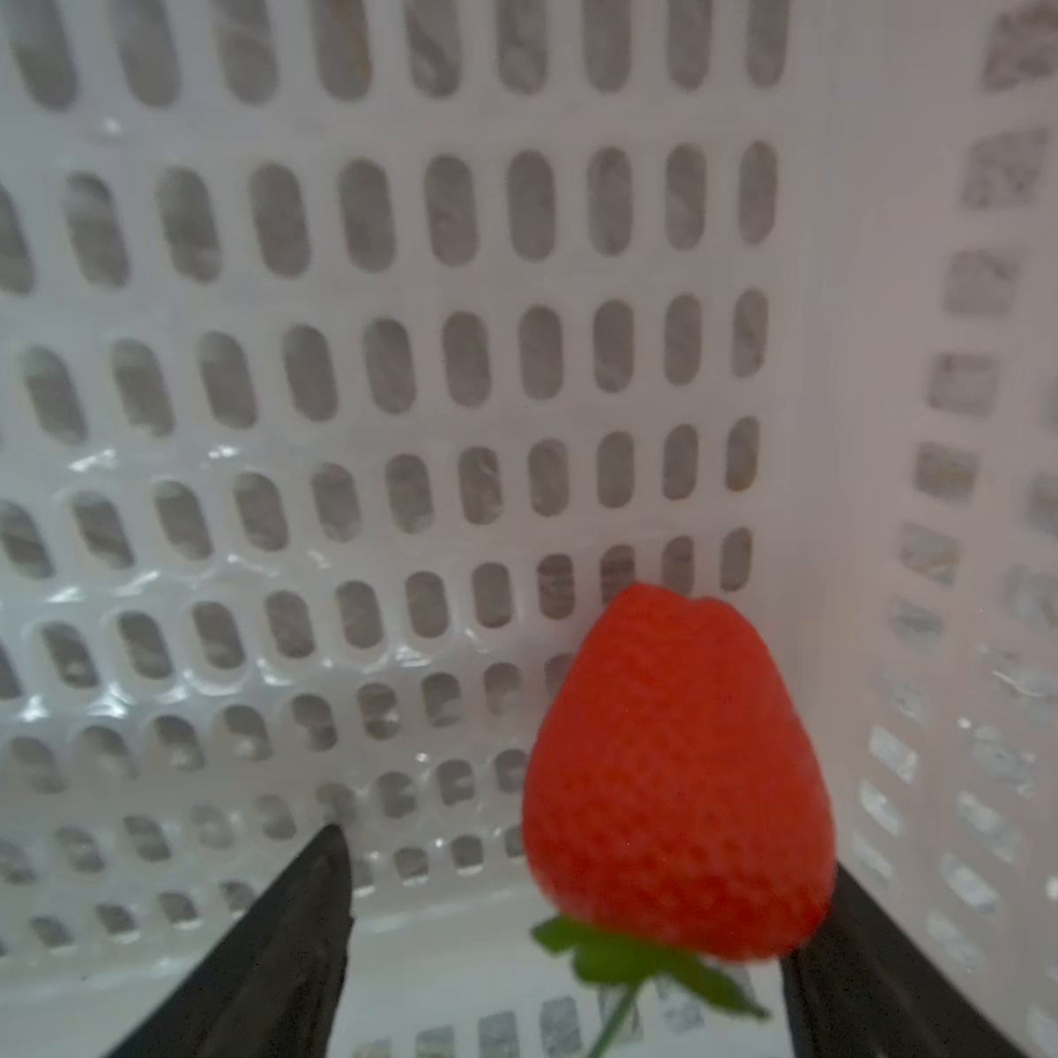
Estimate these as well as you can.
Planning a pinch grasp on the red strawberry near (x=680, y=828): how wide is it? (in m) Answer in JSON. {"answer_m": 0.038}
